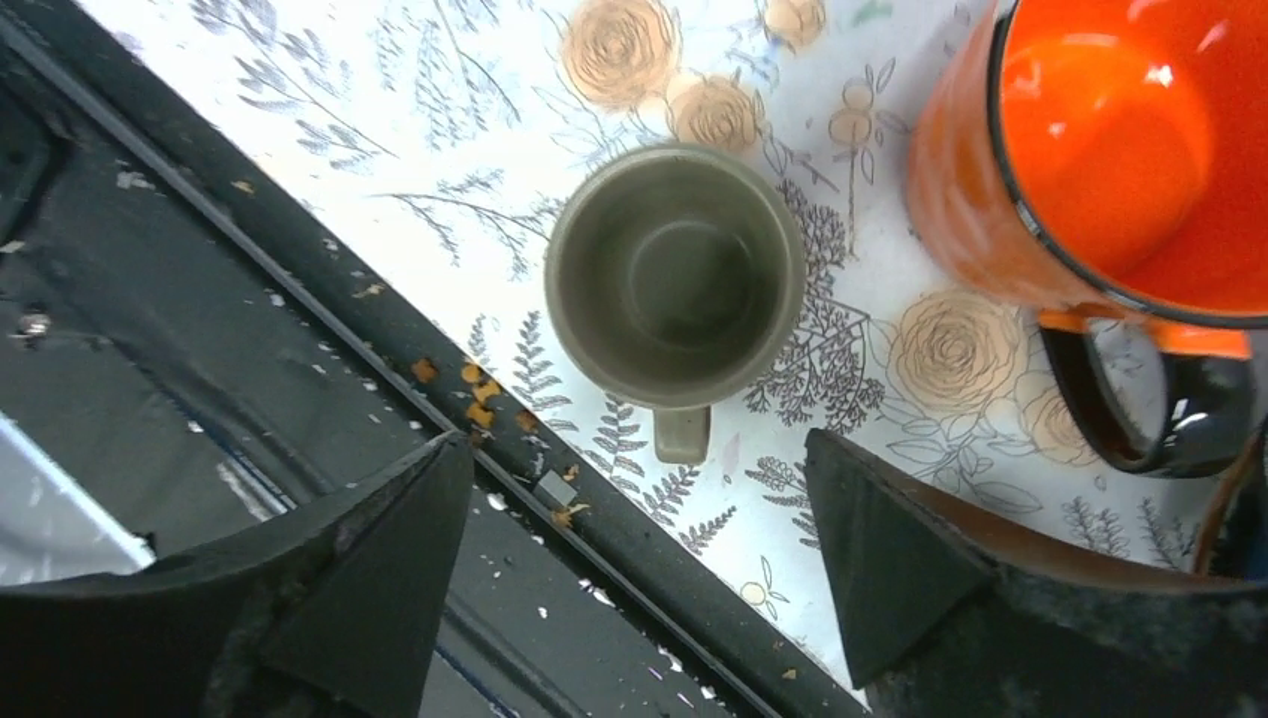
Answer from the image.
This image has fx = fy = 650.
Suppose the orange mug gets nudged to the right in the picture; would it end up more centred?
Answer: no
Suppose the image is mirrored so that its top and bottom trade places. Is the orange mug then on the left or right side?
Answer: right
